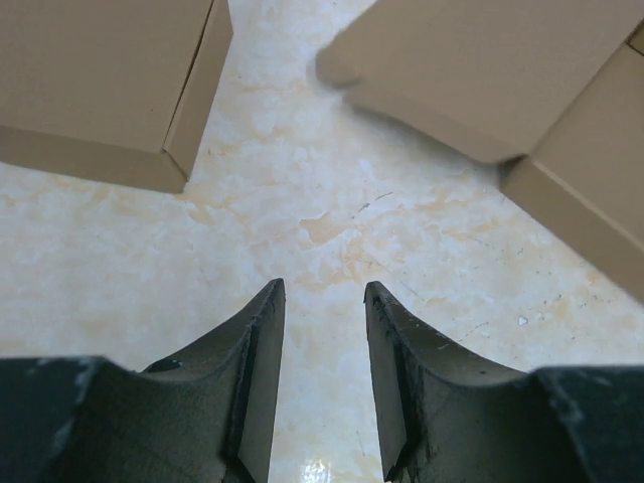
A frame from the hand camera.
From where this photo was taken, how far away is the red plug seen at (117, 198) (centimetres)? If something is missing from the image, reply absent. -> absent
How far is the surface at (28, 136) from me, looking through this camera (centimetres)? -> around 32.2 centimeters
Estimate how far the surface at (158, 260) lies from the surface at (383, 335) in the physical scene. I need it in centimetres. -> around 29.9 centimeters
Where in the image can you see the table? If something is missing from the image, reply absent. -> (302, 216)
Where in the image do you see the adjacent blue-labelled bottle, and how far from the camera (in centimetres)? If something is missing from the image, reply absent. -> absent
